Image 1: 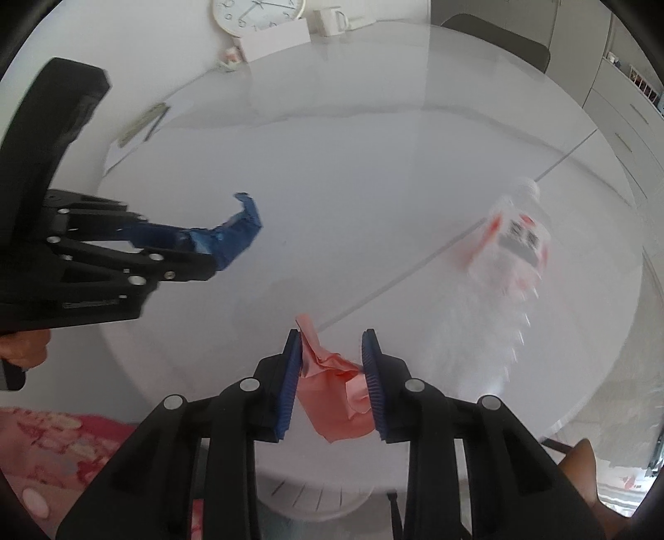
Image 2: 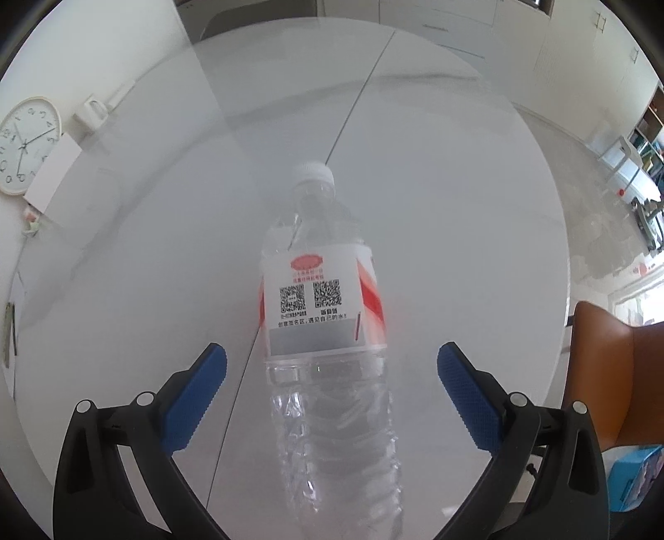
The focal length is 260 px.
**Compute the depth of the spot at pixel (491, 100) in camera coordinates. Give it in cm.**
About 21.4 cm

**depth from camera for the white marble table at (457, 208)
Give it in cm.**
About 16.4 cm

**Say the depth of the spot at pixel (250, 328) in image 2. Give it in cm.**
About 14.8 cm

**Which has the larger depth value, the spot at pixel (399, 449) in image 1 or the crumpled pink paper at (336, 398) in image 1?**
The spot at pixel (399, 449) in image 1

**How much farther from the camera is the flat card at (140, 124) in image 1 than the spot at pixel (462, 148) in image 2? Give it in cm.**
24.8 cm

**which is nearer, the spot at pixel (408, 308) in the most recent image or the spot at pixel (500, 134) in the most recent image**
The spot at pixel (408, 308) in the most recent image

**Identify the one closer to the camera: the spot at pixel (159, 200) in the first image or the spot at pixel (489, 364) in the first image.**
The spot at pixel (489, 364) in the first image

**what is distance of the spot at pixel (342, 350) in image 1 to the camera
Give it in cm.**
About 19.2 cm

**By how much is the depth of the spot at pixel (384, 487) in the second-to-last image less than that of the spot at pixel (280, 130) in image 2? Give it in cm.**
6.9 cm

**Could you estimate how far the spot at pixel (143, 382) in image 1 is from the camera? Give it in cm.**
About 19.6 cm

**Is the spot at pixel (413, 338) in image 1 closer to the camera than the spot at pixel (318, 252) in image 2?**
No

